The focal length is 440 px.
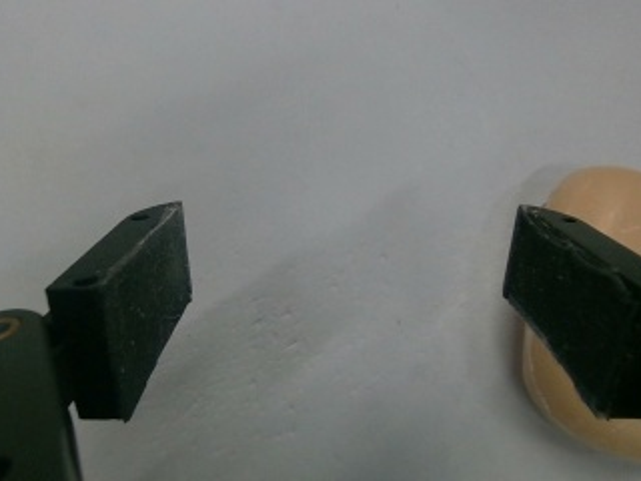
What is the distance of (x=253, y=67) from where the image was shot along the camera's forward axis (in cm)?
17.1

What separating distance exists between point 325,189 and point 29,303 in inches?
3.88

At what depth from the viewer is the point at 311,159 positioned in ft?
0.517

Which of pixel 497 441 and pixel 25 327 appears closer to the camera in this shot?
pixel 25 327

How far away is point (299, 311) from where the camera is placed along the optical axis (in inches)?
5.34

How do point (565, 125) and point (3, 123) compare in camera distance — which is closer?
point (3, 123)

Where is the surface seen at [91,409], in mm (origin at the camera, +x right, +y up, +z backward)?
(-40, -29, -75)

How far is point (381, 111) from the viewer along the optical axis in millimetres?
169

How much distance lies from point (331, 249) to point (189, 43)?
0.102m

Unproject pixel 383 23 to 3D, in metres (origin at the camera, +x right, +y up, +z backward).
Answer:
(0.027, 0.094, -0.188)

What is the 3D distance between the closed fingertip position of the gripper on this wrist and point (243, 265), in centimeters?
4.5

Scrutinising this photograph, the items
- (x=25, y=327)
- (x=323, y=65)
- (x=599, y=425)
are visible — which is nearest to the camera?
(x=25, y=327)

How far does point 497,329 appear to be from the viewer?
0.140 metres

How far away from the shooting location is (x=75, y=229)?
0.138 m

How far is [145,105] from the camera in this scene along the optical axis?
158 millimetres

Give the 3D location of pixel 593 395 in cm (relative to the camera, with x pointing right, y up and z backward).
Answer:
(4.9, -2.8, -7.8)

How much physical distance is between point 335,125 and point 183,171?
58 millimetres

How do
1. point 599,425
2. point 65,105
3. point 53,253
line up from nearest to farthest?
point 599,425 → point 53,253 → point 65,105

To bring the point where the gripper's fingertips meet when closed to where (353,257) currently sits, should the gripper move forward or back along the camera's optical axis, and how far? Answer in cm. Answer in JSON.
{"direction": "forward", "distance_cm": 3.7}

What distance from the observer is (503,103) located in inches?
7.01

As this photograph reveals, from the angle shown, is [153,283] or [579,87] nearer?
[153,283]

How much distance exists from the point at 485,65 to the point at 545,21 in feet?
0.151

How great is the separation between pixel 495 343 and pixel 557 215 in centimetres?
5.7

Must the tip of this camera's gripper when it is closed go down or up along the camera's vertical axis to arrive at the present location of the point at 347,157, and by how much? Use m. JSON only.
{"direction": "up", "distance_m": 0.026}

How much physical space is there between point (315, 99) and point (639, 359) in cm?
13.4

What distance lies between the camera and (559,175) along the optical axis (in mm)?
167

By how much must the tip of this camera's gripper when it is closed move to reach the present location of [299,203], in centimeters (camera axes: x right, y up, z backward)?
(-1.2, 0.8, -4.3)
